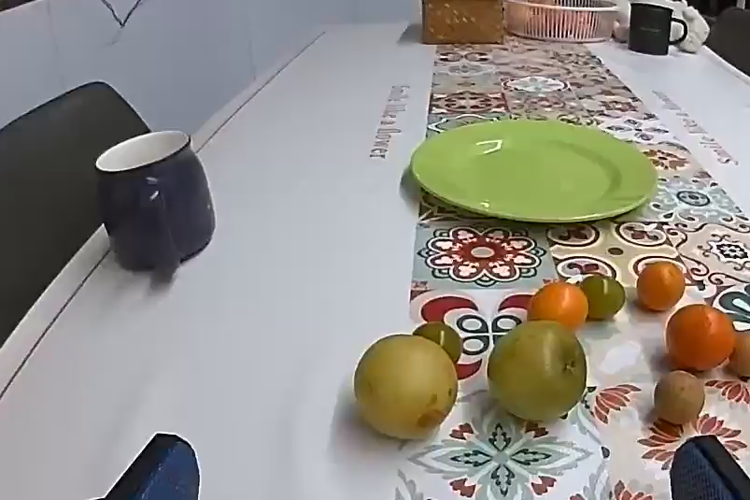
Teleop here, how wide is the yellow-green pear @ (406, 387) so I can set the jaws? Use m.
0.047 meters

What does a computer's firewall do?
It monitors network traffic and blocks connections that aren't allowed.

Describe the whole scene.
A long white table with a colorful tile-patterned strip holds a green plate, a dark mug and a group of round fruits in green, yellow and orange. Baskets and another dark mug sit at the far end. Two dark gripper tips show at the bottom edge of the view.

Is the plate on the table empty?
Yes, it's empty.

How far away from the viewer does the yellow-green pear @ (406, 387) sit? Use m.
0.246 meters

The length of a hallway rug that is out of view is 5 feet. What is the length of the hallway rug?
The hallway rug is 5 feet long.

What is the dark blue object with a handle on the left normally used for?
It is a mug, normally used for drinking beverages such as coffee or tea.

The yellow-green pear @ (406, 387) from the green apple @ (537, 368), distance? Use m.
0.059 meters

